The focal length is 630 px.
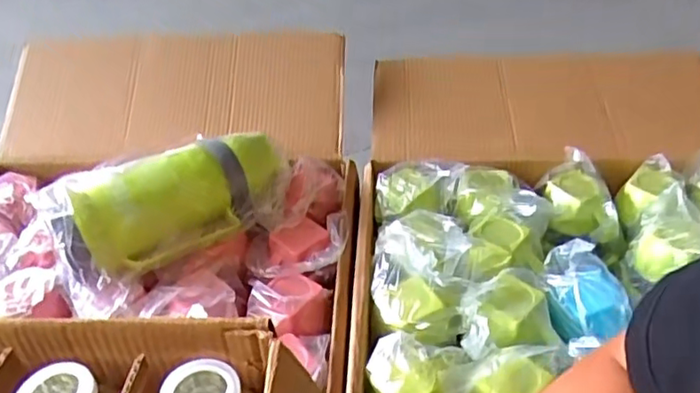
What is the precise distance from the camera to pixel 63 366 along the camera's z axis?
45.6 cm

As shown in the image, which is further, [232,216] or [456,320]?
[232,216]

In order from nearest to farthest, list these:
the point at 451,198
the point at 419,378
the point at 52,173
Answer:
the point at 419,378 < the point at 451,198 < the point at 52,173

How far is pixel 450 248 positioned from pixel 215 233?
1.013 ft

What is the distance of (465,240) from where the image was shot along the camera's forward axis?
2.608 feet

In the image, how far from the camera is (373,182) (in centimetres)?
94.8

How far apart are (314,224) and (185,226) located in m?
0.175

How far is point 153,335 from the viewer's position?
1.593 ft

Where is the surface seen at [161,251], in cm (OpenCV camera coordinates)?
(-24.1, 7.1, 80.4)

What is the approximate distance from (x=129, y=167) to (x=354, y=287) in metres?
0.331

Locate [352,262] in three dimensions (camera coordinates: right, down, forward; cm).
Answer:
(0.3, 8.1, 77.4)

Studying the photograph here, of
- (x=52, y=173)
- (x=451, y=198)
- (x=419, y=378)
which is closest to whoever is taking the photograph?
(x=419, y=378)

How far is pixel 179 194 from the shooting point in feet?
2.662

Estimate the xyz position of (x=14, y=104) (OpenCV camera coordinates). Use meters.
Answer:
(-0.564, -0.155, 1.053)

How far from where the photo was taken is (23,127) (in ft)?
3.497

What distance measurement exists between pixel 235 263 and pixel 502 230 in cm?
36.5

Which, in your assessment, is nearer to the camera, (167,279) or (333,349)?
(333,349)

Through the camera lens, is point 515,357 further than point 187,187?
No

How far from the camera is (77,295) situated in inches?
29.43

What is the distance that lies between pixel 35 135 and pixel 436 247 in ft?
2.377

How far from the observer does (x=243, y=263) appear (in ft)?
2.678

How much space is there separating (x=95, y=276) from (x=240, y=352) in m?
0.345

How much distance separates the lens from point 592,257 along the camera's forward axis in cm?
74.1
